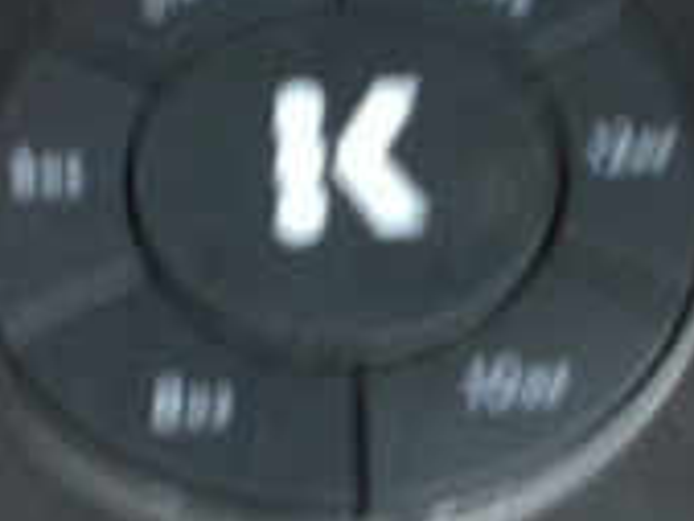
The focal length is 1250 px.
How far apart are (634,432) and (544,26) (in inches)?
1.72

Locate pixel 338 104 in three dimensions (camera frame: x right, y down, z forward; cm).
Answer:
(-0.1, -1.5, 12.2)

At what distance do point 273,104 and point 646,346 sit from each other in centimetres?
4.2

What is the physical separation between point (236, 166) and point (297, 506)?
0.03m

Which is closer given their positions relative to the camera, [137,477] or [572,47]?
[137,477]

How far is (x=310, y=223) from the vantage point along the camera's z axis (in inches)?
4.55

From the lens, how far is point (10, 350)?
109 mm

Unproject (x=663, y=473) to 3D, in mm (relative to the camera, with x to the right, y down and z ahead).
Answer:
(27, 18, 105)

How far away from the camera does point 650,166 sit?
4.69 inches

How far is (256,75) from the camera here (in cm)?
12.4

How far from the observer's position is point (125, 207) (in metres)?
0.12

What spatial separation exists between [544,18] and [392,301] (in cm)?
3.6

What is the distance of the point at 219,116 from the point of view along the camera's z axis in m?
0.12

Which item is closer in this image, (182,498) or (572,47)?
(182,498)

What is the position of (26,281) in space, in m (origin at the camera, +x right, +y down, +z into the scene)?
(-0.027, 0.002, 0.112)

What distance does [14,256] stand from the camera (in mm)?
114

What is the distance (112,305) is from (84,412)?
10 mm

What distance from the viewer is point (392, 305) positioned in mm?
111

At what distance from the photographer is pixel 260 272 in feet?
0.37
